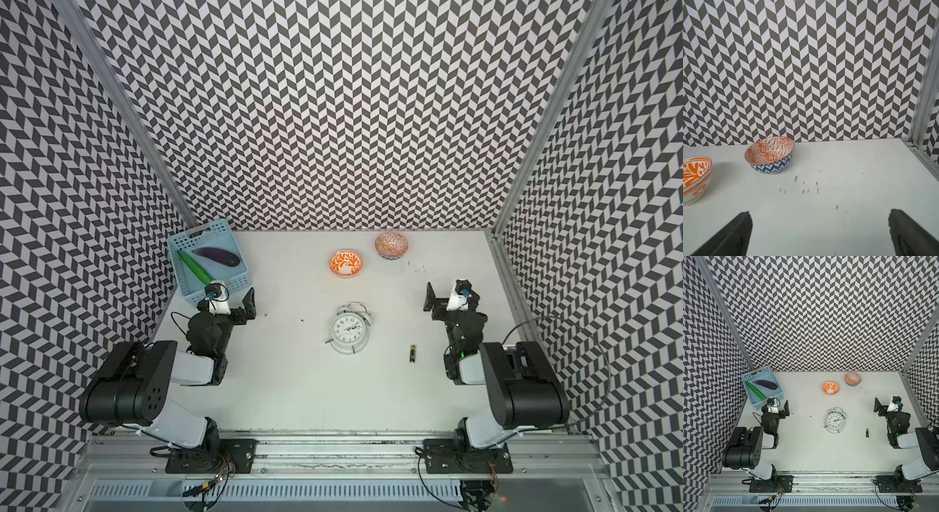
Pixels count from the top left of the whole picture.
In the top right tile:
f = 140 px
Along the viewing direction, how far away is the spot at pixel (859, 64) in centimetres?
41.0

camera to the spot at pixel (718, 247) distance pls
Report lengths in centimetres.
5.9

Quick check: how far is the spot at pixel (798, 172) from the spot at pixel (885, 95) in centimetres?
33.8

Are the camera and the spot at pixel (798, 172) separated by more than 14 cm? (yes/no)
Yes

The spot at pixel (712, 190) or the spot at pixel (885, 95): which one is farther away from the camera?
spot at pixel (885, 95)

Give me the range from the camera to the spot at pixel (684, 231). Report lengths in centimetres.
23.8

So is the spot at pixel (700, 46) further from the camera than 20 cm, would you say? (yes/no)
Yes

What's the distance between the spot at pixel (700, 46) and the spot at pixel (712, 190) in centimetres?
35.5

